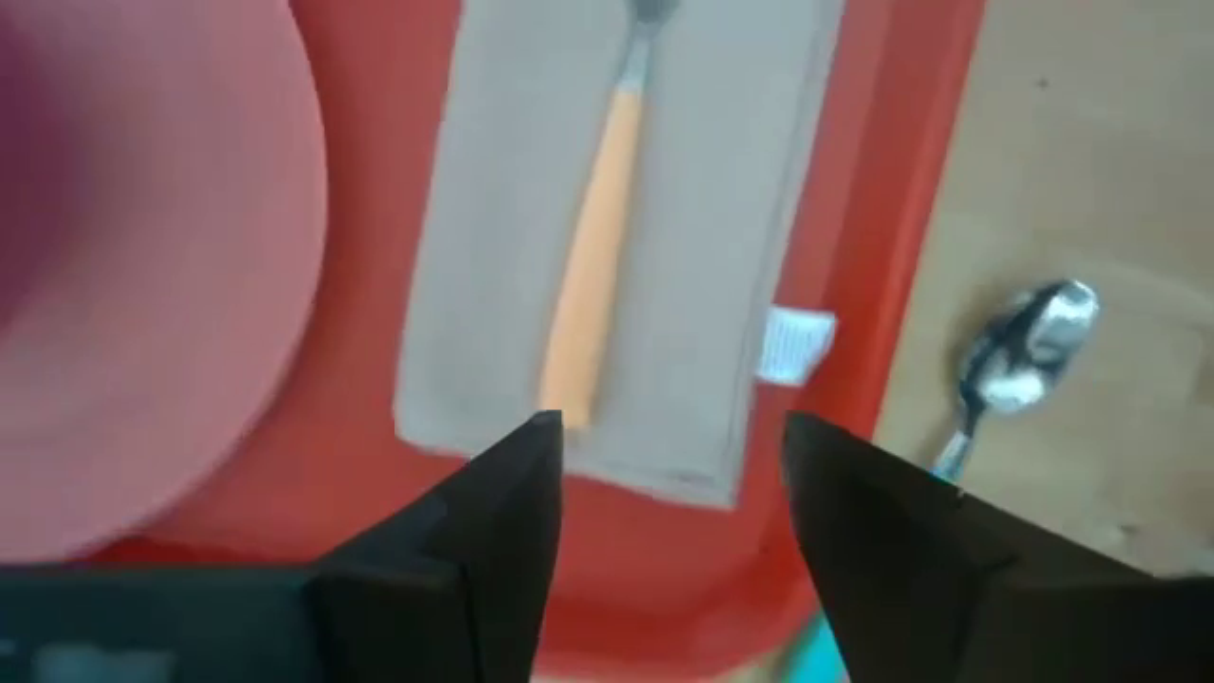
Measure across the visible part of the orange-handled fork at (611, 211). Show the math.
Physical size ~ 1.7 cm
Edge pixels: (581, 205), (629, 216)
Size in the image = sqrt((629 - 581)**2 + (216 - 205)**2) = 49 px
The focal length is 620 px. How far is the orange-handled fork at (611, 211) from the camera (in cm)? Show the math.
Distance = focal length * physical size / size in the image = 620 * 1.7 / 49 = 21.5 cm
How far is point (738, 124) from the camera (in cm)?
20.7
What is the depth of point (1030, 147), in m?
0.230
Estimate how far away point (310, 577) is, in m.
0.038
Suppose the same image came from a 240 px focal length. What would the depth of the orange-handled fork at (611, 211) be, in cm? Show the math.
Distance = focal length * physical size / size in the image = 240 * 1.7 / 49 = 8.3 cm
